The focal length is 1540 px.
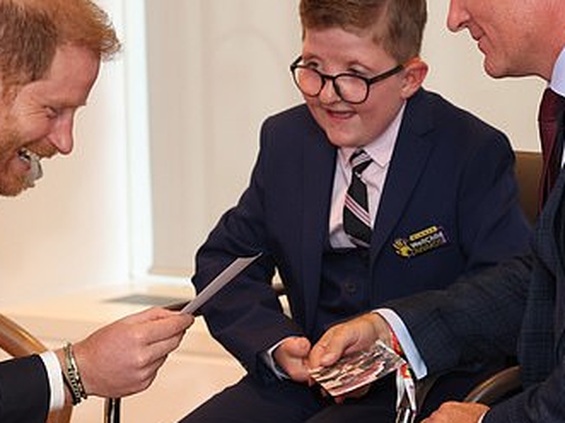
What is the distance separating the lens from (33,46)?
8.27ft

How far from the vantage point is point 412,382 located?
290cm

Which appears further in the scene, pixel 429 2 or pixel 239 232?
pixel 429 2

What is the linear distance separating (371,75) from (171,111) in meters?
2.38

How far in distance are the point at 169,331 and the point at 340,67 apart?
2.50ft

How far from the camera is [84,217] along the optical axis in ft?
17.7

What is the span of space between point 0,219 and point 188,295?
2.26ft

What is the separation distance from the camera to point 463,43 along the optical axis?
4.80 metres

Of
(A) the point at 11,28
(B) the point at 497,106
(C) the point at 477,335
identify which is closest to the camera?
(A) the point at 11,28

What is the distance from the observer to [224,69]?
5279mm

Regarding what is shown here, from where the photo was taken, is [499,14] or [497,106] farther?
[497,106]

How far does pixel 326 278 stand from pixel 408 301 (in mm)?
261

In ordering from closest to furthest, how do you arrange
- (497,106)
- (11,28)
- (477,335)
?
(11,28), (477,335), (497,106)

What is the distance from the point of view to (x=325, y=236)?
10.4 feet

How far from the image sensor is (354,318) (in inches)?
120

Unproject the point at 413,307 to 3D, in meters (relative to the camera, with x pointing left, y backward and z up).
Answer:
(-0.26, -3.00, -0.19)

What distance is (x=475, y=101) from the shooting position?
15.8ft

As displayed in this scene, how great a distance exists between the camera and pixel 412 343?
2962 millimetres

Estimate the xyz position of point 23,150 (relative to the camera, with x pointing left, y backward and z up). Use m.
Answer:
(0.45, -2.66, 0.11)

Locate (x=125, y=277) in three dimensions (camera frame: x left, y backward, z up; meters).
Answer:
(0.57, -5.61, -0.24)

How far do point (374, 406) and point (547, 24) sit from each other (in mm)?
921

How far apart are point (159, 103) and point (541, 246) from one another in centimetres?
309

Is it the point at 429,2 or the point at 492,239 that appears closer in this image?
the point at 492,239
